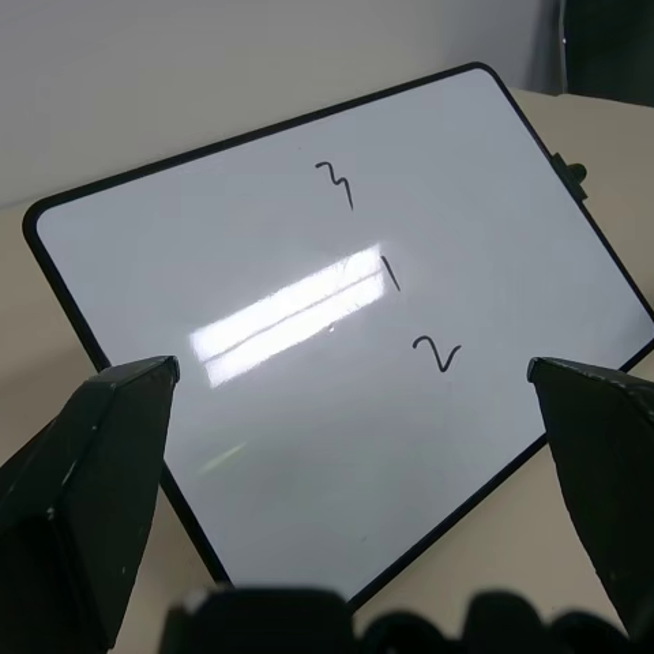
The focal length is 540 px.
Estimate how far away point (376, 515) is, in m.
0.22
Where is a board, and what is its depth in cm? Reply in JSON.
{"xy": [258, 247], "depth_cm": 22.5}
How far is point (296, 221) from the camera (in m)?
0.23
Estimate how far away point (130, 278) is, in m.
0.20
